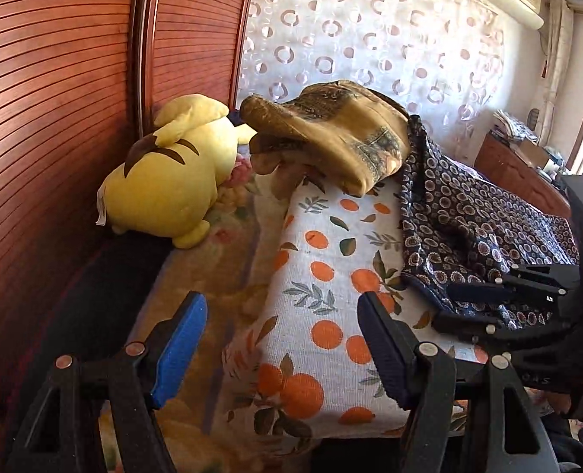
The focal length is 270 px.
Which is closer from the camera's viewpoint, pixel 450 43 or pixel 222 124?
pixel 222 124

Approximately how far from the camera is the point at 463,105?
1664 mm

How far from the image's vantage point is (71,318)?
337 millimetres

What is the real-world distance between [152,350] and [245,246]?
457mm

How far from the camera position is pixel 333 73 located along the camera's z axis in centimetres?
173.8

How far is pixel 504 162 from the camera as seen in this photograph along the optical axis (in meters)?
1.57

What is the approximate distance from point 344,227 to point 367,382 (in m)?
0.14

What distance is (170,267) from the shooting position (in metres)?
0.46

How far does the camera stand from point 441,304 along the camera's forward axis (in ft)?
0.59

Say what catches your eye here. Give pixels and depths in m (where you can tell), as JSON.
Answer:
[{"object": "floral blanket", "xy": [211, 269], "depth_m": 0.466}, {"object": "wooden cabinet", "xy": [517, 174]}, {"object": "orange-print sheet", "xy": [323, 251], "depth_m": 0.212}, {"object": "red-brown slatted wardrobe", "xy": [51, 135]}, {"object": "brown-gold printed cushion", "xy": [332, 130], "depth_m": 0.276}, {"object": "yellow plush toy", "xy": [172, 182], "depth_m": 0.418}]

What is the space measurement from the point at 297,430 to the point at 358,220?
7.71 inches

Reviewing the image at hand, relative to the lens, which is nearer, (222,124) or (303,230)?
(303,230)

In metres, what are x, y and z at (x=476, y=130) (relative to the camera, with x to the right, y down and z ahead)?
(1.619, -0.911, 1.771)

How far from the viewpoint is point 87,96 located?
0.34 meters

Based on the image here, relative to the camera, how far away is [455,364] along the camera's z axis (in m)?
0.06

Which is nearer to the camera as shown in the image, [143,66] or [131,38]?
[131,38]

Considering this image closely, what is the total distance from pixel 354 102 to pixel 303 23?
6.014 feet

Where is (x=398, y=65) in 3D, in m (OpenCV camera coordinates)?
(0.842, -1.309, 1.624)
